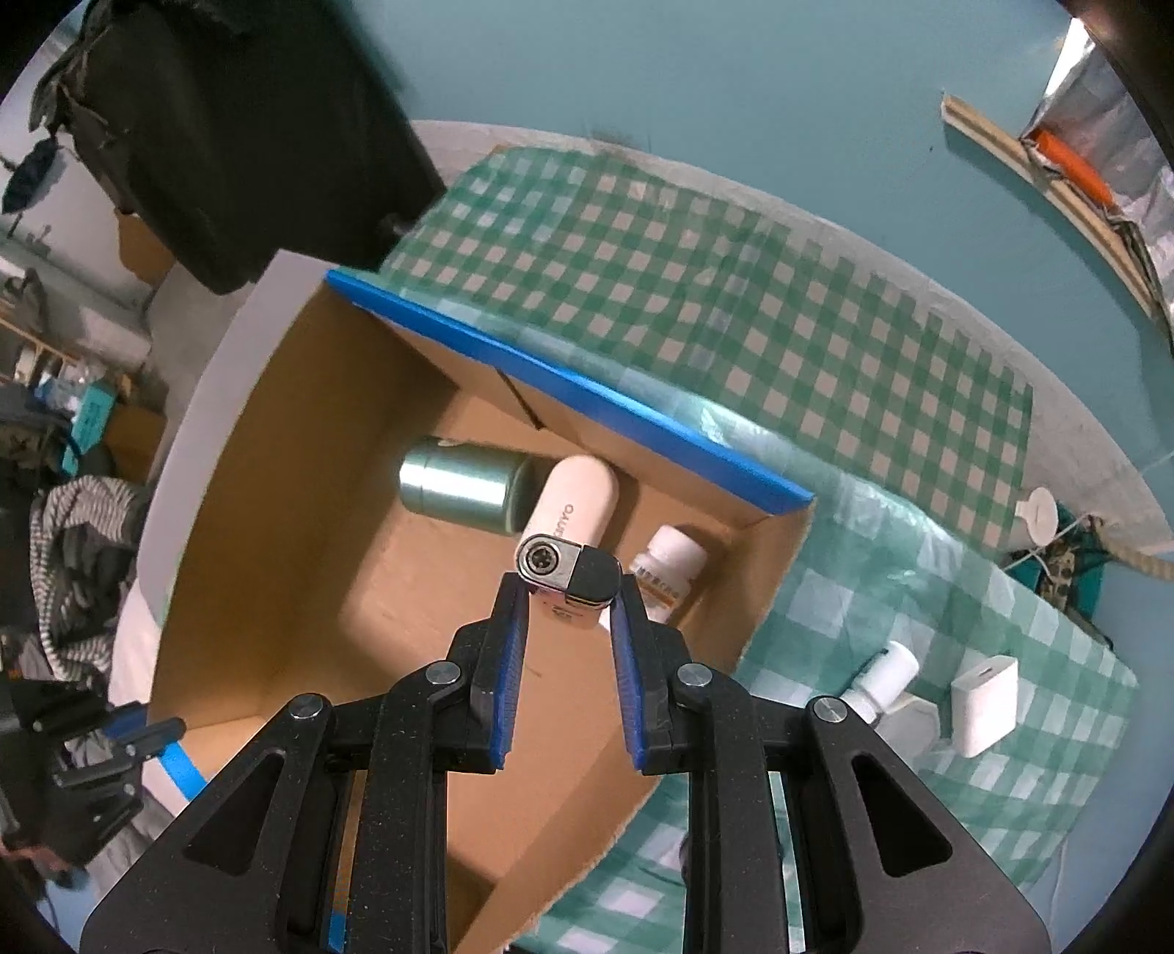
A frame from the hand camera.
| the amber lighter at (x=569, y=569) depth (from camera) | 11 cm |
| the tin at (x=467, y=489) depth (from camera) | 22 cm |
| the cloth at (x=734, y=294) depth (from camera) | 59 cm |
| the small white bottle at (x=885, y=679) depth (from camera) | 18 cm |
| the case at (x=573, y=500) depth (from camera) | 22 cm |
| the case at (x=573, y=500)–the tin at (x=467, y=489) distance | 5 cm |
